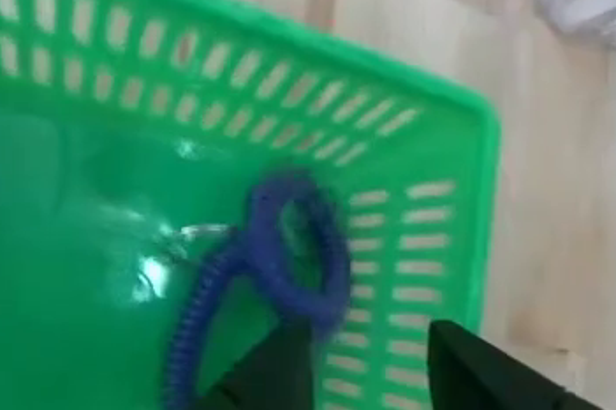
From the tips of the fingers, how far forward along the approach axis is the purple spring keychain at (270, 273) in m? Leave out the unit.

0.051

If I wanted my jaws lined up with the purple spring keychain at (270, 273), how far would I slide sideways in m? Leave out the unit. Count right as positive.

-0.026

